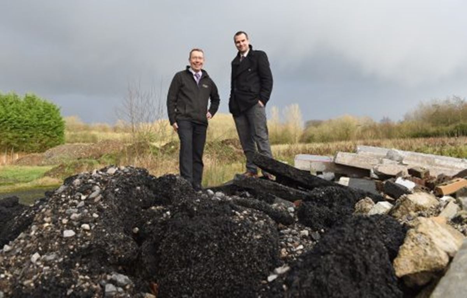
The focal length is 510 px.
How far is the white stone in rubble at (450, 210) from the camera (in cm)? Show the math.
Edge pixels: (455, 200), (441, 217)
Actual span ≈ 20.6 cm
Apparent span = √((455 - 441)² + (217 - 200)²) = 22 px
Distance from the camera = focal length × actual span / apparent span = 510 × 20.6 / 22 = 477.5 cm
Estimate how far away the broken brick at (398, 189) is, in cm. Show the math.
Edge pixels: (386, 181), (410, 193)
Actual span ≈ 32.9 cm
Apparent span = √((410 - 386)² + (193 - 181)²) = 27 px
Distance from the camera = focal length × actual span / apparent span = 510 × 32.9 / 27 = 621.4 cm
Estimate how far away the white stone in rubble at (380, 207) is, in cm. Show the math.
Edge pixels: (367, 213), (393, 205)
Actual span ≈ 26.3 cm
Apparent span = √((393 - 367)² + (213 - 205)²) = 27 px
Distance from the camera = focal length × actual span / apparent span = 510 × 26.3 / 27 = 496.8 cm
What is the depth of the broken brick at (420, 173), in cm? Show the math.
Edge pixels: (407, 170), (429, 174)
Actual span ≈ 34.7 cm
Apparent span = √((429 - 407)² + (174 - 170)²) = 22 px
Distance from the camera = focal length × actual span / apparent span = 510 × 34.7 / 22 = 804.4 cm
